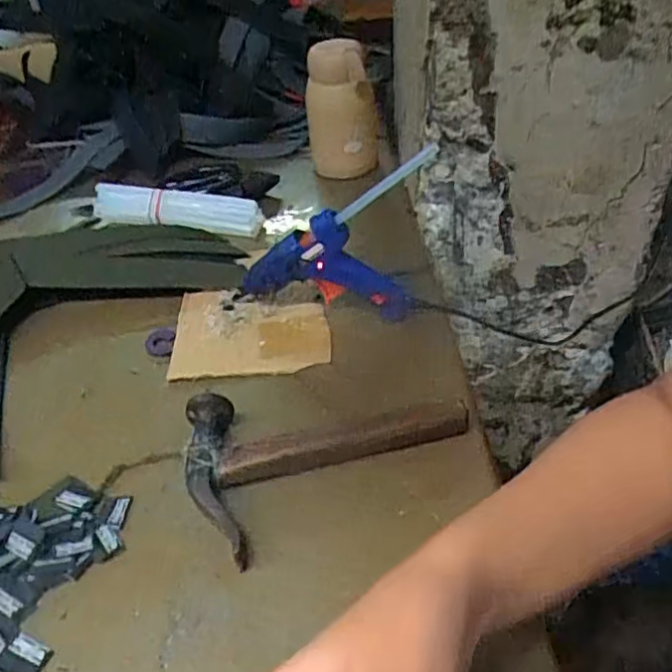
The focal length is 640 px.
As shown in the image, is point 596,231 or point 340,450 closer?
point 340,450

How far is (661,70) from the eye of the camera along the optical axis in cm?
48.8

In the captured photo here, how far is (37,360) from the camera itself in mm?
522

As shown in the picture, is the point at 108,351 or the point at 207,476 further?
the point at 108,351

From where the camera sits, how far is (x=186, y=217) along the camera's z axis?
655 mm

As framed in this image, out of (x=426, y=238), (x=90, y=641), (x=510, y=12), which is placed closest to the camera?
(x=90, y=641)

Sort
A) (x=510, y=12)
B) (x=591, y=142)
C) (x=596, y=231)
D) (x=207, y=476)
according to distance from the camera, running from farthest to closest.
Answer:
(x=596, y=231) → (x=591, y=142) → (x=510, y=12) → (x=207, y=476)

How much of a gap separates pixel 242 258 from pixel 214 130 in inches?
10.62

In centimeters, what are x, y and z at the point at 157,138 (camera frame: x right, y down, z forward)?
(-21.1, -23.4, 75.6)

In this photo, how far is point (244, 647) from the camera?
33.7 cm

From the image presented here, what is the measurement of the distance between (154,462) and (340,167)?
0.422m

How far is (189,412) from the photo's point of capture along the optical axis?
0.443m

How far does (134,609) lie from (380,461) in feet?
0.566

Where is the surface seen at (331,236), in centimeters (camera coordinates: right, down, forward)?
(-0.3, -7.7, 49.1)

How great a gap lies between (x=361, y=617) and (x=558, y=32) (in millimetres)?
429

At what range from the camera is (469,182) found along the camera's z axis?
0.567 metres

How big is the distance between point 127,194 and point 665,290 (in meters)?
0.643

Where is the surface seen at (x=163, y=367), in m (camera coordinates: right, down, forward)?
(-0.139, 0.025, 0.514)

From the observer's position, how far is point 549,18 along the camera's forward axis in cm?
45.8

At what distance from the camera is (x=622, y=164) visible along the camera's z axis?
540 mm

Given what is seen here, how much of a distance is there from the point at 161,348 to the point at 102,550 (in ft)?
0.611

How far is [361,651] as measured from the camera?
0.221 m

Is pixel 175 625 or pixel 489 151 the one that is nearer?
pixel 175 625
